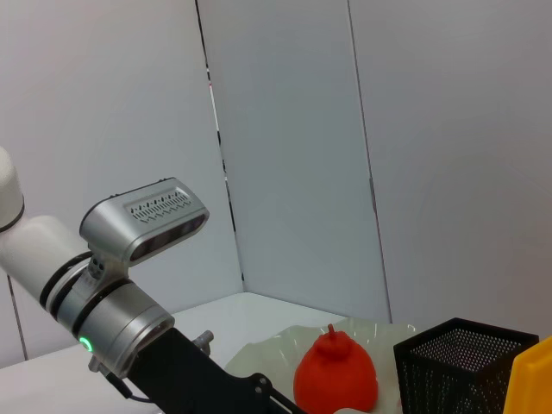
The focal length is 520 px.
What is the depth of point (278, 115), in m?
0.838
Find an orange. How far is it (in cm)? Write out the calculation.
Pixel: (336, 375)
Edge pixels: (297, 369), (374, 369)
Apparent span = 374 - 297 = 77 px
Real span ≈ 7.9 cm
Depth = focal length · real span / apparent span = 520 · 7.9 / 77 = 53.4 cm
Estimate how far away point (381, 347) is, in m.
0.604
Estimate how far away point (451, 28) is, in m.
0.556
